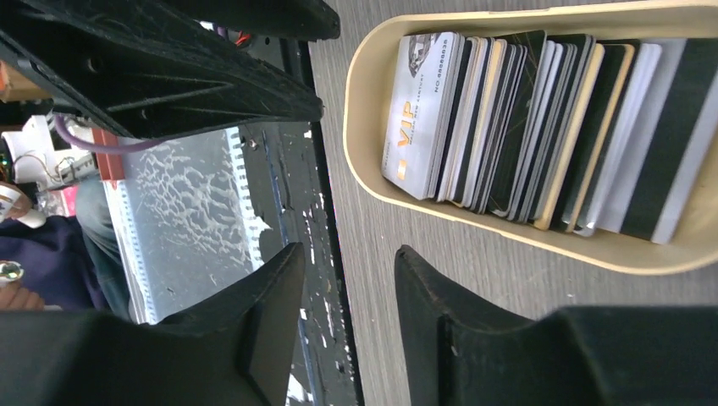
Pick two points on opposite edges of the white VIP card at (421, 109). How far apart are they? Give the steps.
Real size ≈ 8.5 cm
Edges: (408, 193), (433, 34)
Size in the image = √((433 - 408)² + (193 - 34)²) = 161 px
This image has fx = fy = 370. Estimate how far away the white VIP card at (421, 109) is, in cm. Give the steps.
Depth = focal length · real size / size in the image = 370 · 8.5 / 161 = 19.5 cm
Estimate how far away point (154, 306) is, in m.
0.634
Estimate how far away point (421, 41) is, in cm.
19.6
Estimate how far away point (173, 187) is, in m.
0.495
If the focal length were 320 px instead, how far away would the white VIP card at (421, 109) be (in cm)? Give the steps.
Depth = focal length · real size / size in the image = 320 · 8.5 / 161 = 16.9 cm
